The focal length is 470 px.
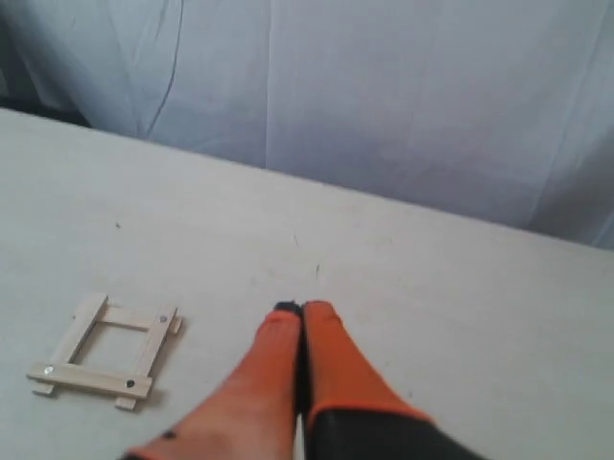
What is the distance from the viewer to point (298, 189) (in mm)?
712

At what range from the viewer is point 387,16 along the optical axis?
2.179 feet

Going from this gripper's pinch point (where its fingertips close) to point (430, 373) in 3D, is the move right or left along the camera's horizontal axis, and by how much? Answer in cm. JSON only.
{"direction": "right", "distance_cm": 12.8}

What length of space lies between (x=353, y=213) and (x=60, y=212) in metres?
0.392

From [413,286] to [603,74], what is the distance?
15.17 inches

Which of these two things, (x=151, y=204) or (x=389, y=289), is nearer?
(x=389, y=289)

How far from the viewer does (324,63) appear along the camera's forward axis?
731mm

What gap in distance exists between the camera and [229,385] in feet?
0.258

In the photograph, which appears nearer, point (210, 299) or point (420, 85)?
point (210, 299)

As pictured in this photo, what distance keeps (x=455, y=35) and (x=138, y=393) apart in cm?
58.4

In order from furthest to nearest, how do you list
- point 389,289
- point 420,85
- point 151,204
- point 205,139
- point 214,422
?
point 205,139, point 420,85, point 151,204, point 389,289, point 214,422

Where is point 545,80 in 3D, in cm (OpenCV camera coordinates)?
(33.1, -17.9, 66.0)

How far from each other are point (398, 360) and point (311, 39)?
1.562 ft

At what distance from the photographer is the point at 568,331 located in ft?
1.802

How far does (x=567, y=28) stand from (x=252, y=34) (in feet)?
1.433

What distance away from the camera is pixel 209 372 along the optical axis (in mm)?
463

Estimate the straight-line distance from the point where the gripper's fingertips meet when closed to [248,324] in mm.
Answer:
406

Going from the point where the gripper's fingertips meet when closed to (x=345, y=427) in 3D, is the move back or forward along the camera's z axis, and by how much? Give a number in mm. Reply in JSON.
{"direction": "back", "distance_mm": 54}

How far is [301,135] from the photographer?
2.705 feet

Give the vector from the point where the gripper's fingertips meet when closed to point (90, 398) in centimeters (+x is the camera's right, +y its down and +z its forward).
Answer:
(-19.4, 13.9, 31.2)

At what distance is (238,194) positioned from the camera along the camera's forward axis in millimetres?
687

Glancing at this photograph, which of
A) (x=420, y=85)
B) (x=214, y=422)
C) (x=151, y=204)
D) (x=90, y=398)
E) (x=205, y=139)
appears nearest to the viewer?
(x=214, y=422)

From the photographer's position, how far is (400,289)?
0.572m

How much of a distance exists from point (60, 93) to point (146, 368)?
0.706 meters

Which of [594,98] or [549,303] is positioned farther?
[594,98]

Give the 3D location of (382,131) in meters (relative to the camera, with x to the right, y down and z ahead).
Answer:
(0.126, -0.129, 0.775)

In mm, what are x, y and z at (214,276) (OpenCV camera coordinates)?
(-108, 79, 559)
